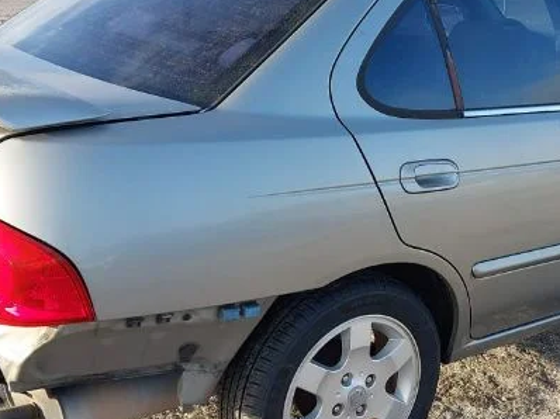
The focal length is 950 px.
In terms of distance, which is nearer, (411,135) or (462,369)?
(411,135)

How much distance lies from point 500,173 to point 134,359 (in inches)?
48.0

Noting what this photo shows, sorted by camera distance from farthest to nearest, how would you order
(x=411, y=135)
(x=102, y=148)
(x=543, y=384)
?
1. (x=543, y=384)
2. (x=411, y=135)
3. (x=102, y=148)

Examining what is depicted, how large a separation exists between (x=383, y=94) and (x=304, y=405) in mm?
929

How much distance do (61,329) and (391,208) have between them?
93 centimetres

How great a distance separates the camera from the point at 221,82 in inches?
100

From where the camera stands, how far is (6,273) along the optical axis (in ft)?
7.12

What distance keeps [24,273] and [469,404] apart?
1838 millimetres

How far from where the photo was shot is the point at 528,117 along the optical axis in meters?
2.96

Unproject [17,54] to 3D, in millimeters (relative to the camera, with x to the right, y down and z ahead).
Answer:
(-779, -463, 2976)

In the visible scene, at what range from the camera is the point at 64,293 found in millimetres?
2182

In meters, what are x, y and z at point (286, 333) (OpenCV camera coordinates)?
(0.02, 0.33, 2.54)

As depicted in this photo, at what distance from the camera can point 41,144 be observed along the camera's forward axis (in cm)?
222

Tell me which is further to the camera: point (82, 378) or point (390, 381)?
point (390, 381)

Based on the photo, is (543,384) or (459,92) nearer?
(459,92)

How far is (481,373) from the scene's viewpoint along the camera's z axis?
3.62 metres

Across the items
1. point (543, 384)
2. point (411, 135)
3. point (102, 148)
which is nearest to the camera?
point (102, 148)

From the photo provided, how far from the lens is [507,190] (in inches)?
112

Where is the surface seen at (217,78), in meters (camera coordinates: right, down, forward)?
(-0.16, -0.35, 2.56)

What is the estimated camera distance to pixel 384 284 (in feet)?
8.89

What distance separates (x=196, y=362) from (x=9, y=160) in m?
0.68

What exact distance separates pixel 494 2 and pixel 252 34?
887mm

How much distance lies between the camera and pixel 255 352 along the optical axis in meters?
2.55
